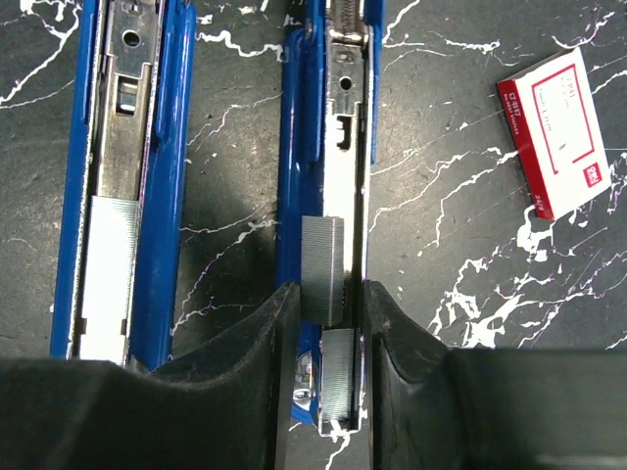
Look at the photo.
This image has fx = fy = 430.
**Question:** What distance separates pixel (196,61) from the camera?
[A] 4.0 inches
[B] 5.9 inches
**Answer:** B

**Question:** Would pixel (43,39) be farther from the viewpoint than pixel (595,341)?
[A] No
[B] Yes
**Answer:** A

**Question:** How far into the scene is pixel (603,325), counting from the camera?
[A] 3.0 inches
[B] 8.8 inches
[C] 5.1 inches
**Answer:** B

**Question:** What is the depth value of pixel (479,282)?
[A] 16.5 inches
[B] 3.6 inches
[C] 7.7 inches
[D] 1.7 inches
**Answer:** C

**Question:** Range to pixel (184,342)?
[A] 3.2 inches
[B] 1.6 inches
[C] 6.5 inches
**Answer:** C

